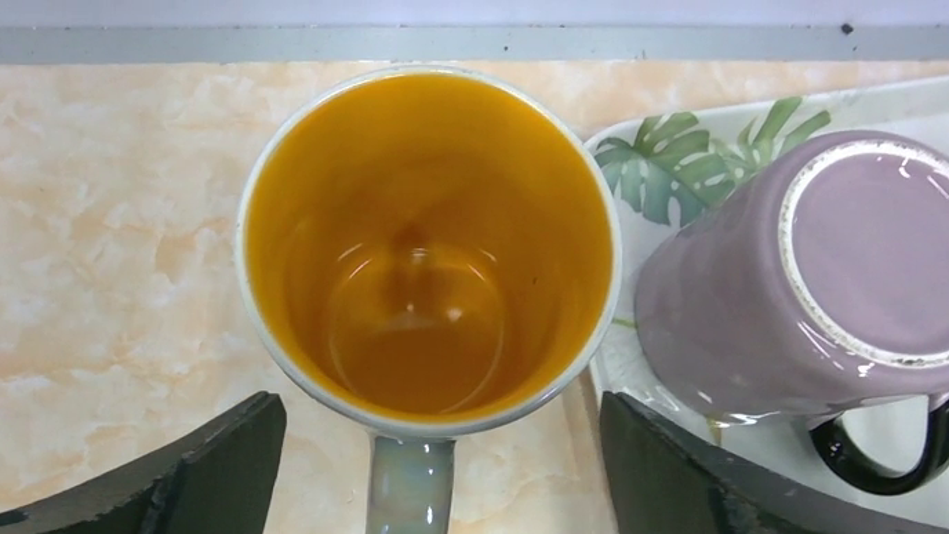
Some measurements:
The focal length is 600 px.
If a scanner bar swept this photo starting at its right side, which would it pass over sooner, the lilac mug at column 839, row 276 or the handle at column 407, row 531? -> The lilac mug
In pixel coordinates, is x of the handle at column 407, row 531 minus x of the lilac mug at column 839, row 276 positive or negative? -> Negative
